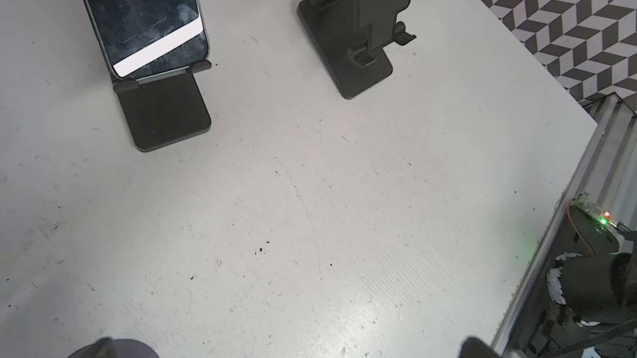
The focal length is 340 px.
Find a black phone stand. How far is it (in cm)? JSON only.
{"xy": [164, 108], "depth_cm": 31.8}
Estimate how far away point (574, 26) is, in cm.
47.5
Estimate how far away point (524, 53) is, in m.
0.494
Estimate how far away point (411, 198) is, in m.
0.368
